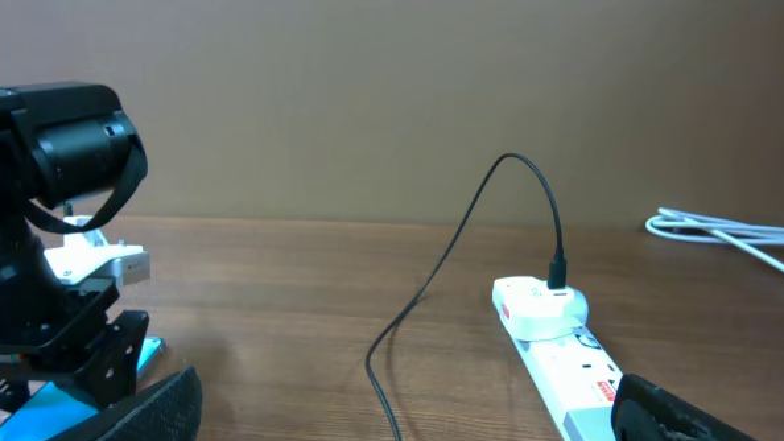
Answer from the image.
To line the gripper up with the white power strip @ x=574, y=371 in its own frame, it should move 13 centimeters to the right and 16 centimeters down.
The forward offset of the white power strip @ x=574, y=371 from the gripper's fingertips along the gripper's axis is 18 centimeters.
